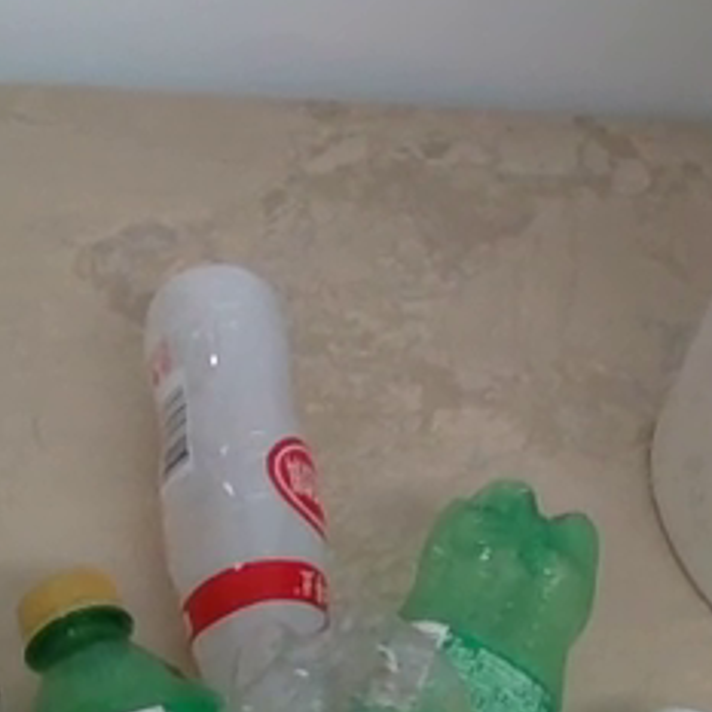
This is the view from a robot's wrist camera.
Identify the direction, left or right, in which the white-capped bottle @ (236, 466) must move to be horizontally centred in the picture.

right

Is the white-capped bottle @ (236, 466) sitting left or right of the green bottle @ (502, 588) in the photo?

left

For moving the green bottle @ (502, 588) to the white-capped bottle @ (236, 466), state the direction in the image: up or down.

up

For grasp planning: is the width of the white-capped bottle @ (236, 466) more than 10cm?

no

